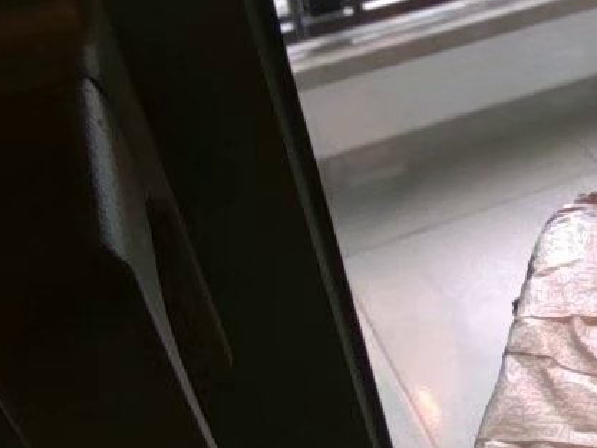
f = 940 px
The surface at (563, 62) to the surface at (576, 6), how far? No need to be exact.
12 centimeters.

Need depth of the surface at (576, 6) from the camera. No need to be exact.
199 centimeters.

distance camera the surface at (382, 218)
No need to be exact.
188 centimeters.

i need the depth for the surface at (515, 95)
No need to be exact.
203 centimeters.

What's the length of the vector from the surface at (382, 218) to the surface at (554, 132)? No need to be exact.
44 centimeters.

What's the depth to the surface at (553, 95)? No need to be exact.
206 centimeters.

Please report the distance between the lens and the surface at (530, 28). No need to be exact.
198 centimeters.

